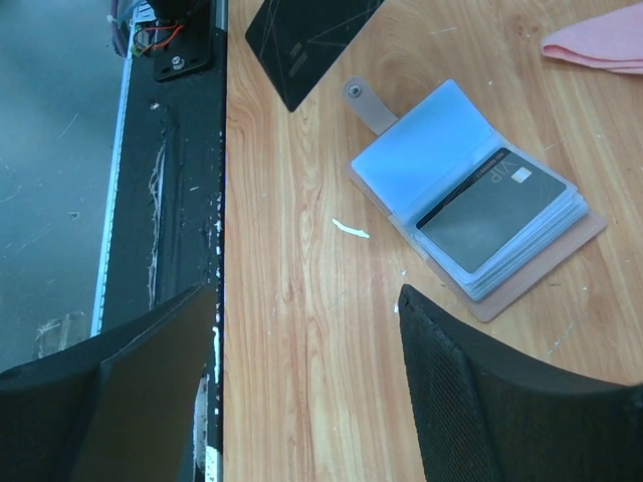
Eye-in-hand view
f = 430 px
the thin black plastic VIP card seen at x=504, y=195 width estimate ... 5.1cm
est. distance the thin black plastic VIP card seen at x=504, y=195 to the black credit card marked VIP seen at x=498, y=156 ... 3.3cm
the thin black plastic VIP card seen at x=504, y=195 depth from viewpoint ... 28.8cm
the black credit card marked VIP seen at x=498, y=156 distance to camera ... 30.3cm
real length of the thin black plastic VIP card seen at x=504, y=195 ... 8.5cm
